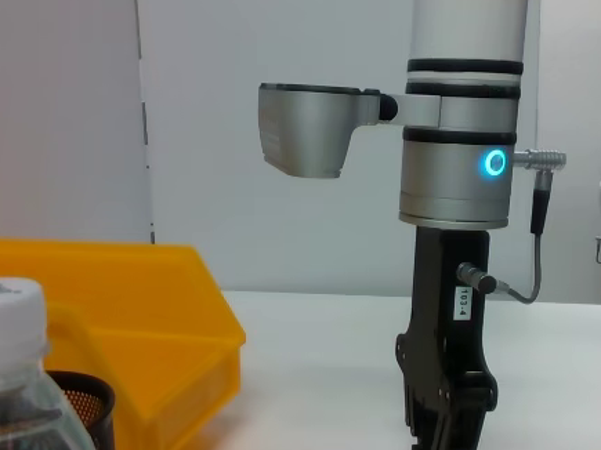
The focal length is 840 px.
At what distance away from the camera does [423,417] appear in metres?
0.440

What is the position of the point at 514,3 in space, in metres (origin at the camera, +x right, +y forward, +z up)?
(0.094, 0.374, 0.098)

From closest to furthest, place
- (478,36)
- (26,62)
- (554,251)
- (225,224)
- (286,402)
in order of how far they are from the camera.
(478,36) → (286,402) → (26,62) → (225,224) → (554,251)

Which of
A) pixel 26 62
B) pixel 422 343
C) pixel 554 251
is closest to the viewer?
pixel 422 343

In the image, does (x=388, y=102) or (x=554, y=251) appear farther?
(x=554, y=251)

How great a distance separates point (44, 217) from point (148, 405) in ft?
1.094

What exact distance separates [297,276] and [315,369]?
0.250 m

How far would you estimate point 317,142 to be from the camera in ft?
1.228

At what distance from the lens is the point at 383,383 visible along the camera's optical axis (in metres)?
0.626

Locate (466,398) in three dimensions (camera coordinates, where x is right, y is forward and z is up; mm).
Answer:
(80, 405, -84)

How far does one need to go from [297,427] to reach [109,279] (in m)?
0.161

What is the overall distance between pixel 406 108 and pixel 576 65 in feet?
7.298

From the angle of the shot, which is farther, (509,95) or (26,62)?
(26,62)

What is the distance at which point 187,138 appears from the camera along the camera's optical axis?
0.895m

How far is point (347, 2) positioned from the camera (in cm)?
82.9

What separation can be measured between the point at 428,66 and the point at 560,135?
2.234 m

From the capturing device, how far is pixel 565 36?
2444 millimetres

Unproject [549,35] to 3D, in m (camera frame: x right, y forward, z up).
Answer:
(0.723, 2.463, 0.553)

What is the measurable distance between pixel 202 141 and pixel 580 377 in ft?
1.504

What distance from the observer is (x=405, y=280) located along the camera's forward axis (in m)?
0.874

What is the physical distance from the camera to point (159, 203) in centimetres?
91.7

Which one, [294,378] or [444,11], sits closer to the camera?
[444,11]

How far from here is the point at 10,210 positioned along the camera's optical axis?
683 mm
